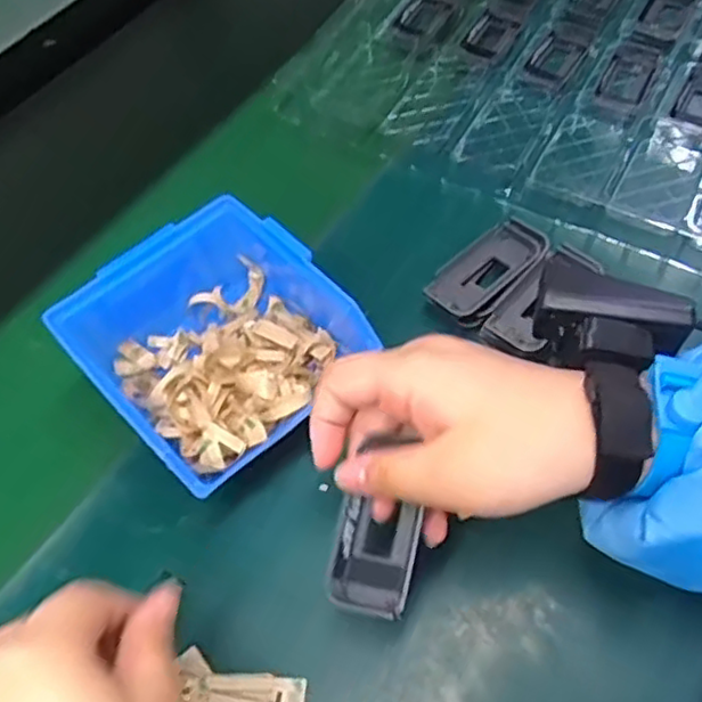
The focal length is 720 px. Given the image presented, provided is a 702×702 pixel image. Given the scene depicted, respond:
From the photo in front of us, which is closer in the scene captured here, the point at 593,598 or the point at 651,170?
the point at 593,598

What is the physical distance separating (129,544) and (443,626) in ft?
0.55

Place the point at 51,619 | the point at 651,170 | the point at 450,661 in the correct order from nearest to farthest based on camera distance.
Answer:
the point at 51,619, the point at 450,661, the point at 651,170

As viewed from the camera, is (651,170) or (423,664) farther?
(651,170)

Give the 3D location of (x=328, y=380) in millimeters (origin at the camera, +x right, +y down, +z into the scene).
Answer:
(-7, 13, 319)

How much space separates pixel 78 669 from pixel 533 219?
1.189 feet

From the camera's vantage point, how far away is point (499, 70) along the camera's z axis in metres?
0.53

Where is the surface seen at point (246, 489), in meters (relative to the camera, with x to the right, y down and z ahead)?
(-0.053, 0.075, 0.404)

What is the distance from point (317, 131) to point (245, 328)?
18.1 centimetres

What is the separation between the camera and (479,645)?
0.35 m

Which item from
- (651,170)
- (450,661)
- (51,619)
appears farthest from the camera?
(651,170)

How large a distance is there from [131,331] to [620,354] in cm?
28.6

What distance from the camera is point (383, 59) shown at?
0.57 meters

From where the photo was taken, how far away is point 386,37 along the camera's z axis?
574 mm

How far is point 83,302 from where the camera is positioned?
416mm

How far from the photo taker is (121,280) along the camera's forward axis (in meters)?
0.42

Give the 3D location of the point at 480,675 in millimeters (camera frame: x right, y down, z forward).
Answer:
(64, 155, 341)

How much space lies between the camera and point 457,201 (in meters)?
0.49

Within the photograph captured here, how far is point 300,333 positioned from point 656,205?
254 mm

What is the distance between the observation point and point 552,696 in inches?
13.05

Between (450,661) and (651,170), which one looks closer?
(450,661)

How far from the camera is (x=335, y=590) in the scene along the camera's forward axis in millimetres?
312

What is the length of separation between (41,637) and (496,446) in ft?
0.54
